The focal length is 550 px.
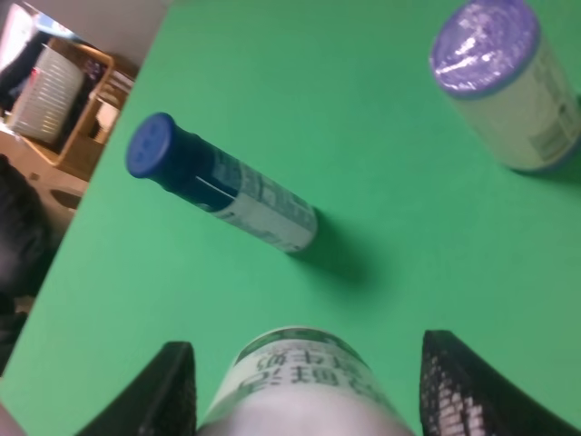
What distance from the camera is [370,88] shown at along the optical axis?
0.542m

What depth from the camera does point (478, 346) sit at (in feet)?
1.276

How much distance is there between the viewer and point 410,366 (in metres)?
0.414

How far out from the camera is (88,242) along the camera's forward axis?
754 mm

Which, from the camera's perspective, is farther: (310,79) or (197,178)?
(310,79)

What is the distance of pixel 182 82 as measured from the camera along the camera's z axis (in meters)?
0.757

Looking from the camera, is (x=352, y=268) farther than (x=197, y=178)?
Yes

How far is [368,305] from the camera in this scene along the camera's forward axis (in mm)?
455

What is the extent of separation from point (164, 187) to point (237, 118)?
27.3 centimetres

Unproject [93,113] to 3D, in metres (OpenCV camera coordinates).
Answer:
(-0.447, -0.239, 1.252)

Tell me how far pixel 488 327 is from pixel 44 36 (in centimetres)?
155.9

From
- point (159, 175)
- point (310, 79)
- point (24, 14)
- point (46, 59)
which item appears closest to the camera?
point (159, 175)

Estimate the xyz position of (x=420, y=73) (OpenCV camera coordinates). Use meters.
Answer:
(0.118, -0.134, 0.511)

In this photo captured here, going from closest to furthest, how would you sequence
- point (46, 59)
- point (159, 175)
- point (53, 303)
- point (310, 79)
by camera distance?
point (159, 175) < point (310, 79) < point (53, 303) < point (46, 59)

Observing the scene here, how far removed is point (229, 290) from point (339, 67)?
25.7 centimetres

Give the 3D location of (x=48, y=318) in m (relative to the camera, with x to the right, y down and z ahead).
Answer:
(-0.325, 0.132, 0.746)

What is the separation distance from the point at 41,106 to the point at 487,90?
140.0 cm

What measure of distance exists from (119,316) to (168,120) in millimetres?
347

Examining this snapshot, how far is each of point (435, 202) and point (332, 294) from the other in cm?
11.7

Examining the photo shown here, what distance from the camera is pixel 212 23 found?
0.763 m

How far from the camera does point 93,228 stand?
0.762 metres

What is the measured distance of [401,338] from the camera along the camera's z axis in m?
0.426

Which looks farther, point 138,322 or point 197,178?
point 138,322
